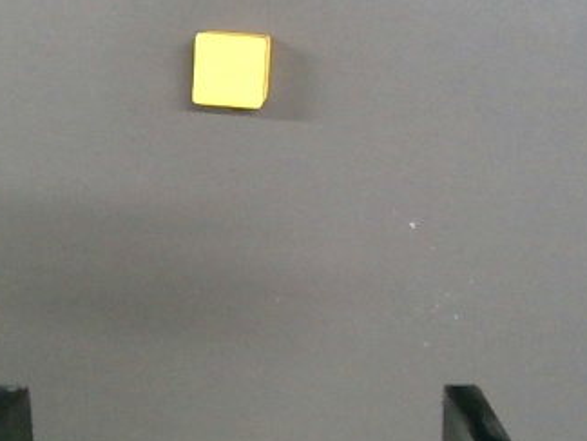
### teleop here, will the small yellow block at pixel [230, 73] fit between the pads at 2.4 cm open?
nope

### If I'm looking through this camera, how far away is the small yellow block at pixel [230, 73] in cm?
49.2

